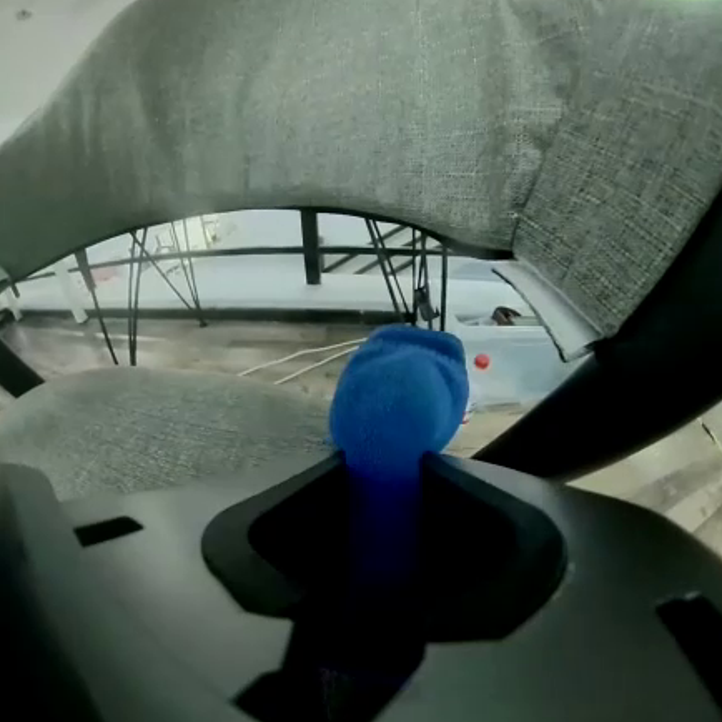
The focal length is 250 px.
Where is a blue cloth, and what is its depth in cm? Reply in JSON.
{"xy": [400, 403], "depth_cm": 10.6}
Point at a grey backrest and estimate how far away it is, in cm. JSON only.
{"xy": [569, 132], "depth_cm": 5.6}
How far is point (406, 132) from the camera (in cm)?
11.0
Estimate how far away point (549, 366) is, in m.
0.562
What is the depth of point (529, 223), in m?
0.081
